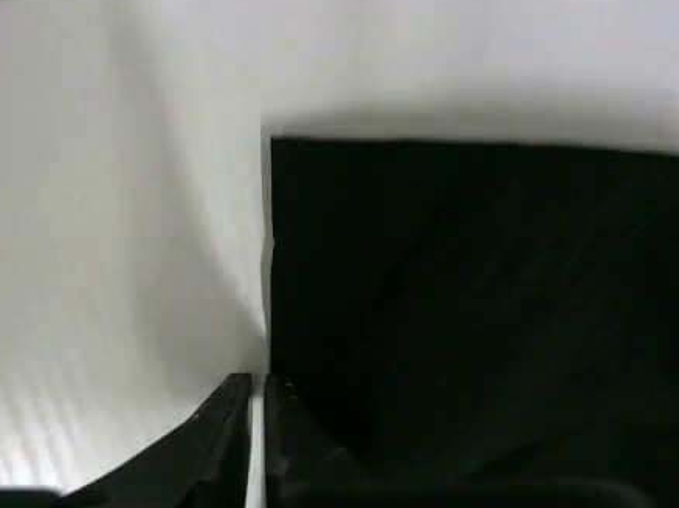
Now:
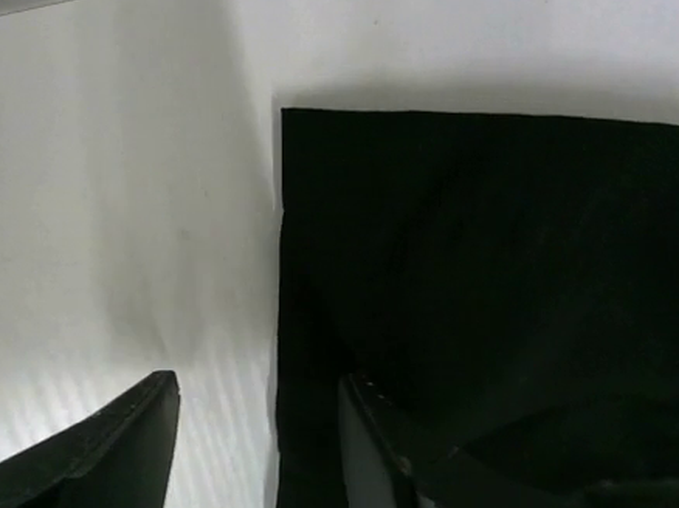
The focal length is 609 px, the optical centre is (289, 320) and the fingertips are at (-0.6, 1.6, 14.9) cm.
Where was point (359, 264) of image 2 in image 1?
[353, 297]
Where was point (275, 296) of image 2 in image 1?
[266, 325]
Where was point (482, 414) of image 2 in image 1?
[476, 446]
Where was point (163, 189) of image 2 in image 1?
[149, 208]
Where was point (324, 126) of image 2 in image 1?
[316, 156]
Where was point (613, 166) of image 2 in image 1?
[608, 196]
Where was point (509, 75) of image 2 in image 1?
[504, 99]
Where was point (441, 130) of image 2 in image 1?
[436, 159]
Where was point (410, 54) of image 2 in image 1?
[405, 77]
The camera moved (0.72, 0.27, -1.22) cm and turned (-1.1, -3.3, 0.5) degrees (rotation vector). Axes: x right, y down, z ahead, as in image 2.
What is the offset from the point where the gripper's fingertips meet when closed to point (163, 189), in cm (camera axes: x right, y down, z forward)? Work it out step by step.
Same point in image 1: (149, 208)
Lens distortion: small
Without the rotation = (149, 208) rotated by (1.1, 3.3, -0.5) degrees = (184, 198)
Parallax in x = 184 - 163 = 21 px
Pixels from centre = 184 - 289 = -105 px
Depth = (focal length * move right - pixels from centre * move ahead) / parallax = (609 * 0.72 - (-105) * (-1.22)) / 21 = (438.48 - 128.1) / 21 = 310.38 / 21 = 14.8 cm
Right of the camera = (x - centre x) * depth / focal length = (163 - 289) * 14.8 / 609 = -3.1 cm
Down from the camera = (y - centre y) * depth / focal length = (189 - 320) * 14.8 / 609 = -3.2 cm
Offset = (right, down, depth) - fingertips = (-3.1, -3.2, 14.8) - (-0.6, 1.6, 14.9) = (-2.5, -4.8, -0.1) cm
Would closing now pinch that exact spot? no
